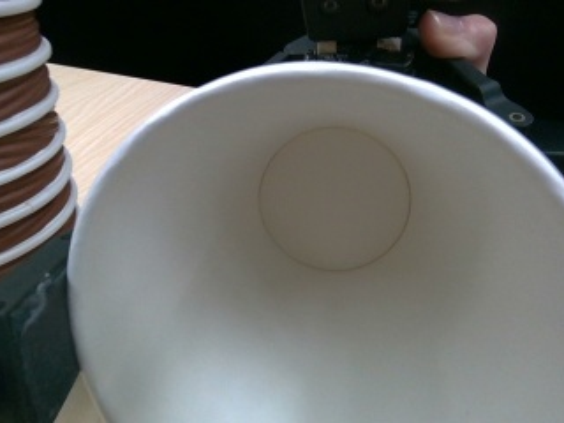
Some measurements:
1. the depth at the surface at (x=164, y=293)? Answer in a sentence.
Its depth is about 0.078m.
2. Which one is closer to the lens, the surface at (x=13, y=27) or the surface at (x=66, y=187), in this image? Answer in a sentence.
The surface at (x=13, y=27) is in front.
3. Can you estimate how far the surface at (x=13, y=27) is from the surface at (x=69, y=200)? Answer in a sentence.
That's roughly 0.065m.
